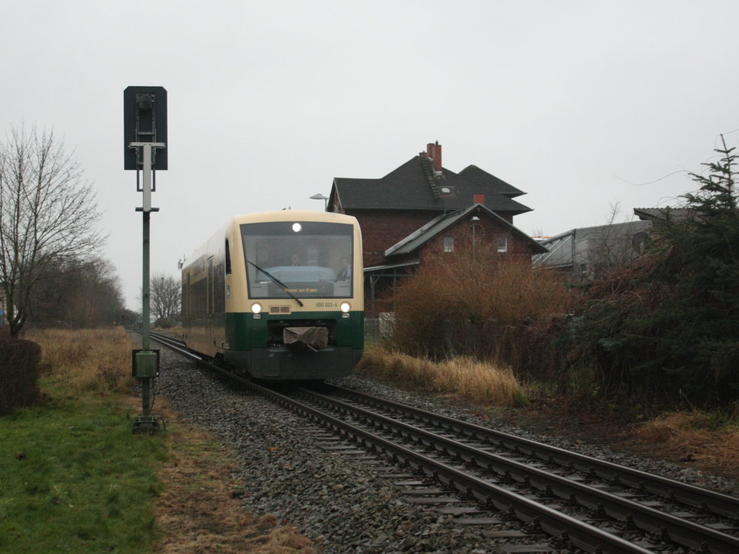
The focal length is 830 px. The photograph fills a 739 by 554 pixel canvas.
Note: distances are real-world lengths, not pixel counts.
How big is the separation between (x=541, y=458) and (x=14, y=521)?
16.6 ft

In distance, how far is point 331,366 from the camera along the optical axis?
1481 centimetres

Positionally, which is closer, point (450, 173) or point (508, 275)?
point (508, 275)

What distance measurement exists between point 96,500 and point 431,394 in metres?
9.65

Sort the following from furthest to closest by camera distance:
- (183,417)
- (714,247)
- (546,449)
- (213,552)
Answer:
(183,417), (714,247), (546,449), (213,552)

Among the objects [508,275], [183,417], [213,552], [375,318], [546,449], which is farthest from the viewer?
[375,318]

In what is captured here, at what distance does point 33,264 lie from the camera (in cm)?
2736

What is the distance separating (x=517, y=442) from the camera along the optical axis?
30.7 ft

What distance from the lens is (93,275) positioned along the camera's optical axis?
150ft

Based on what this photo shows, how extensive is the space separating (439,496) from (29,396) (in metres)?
8.22

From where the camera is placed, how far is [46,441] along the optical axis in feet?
32.6

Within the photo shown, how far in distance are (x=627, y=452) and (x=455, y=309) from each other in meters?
10.4

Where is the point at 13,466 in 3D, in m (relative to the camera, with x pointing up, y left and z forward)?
(-1.89, 3.54, 8.32)

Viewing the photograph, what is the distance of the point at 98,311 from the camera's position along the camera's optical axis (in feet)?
252

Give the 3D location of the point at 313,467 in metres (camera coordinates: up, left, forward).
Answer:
(-1.93, 0.56, 8.39)

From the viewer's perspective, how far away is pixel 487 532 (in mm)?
5782

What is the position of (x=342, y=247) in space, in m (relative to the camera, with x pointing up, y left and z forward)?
(0.54, 0.49, 15.32)

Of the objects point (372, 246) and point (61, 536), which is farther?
point (372, 246)

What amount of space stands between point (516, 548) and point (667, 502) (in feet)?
6.00

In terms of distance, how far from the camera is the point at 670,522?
18.6 ft

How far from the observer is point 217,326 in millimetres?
17050

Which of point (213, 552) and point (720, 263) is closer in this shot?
point (213, 552)

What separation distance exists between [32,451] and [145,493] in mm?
2333
